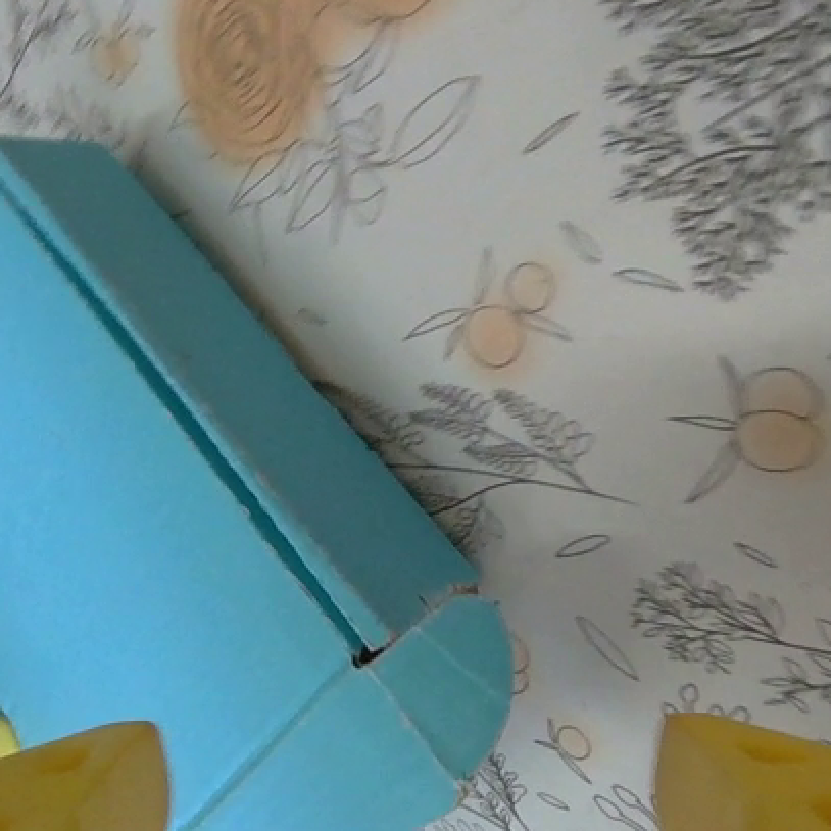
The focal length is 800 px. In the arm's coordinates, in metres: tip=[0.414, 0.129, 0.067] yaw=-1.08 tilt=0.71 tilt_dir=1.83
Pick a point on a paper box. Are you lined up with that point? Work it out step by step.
Paper box: at (176, 548)
Spot straight below the gripper: (615, 588)
Gap right in the image ≈ -0.075 m
Gap up in the image ≈ -0.001 m
Image right, in the arm's axes = (cos(yaw), sin(yaw)) = (cos(-1.08), sin(-1.08)) = (0.471, -0.882)
Image up, in the arm's axes = (-sin(yaw), cos(yaw)) = (0.882, 0.471)
Move = gap right × image right + gap up × image up = -0.075 × (0.471, -0.882) + (-0.001) × (0.882, 0.471) = (-0.036, 0.066) m
Target = tip + move = (0.414, 0.129) + (-0.036, 0.066) = (0.378, 0.195) m
Distance to move = √((-0.036)² + 0.066²) = 0.075 m
Lined up (within 0.02 m)? 0.075 ≥ 0.02, so no
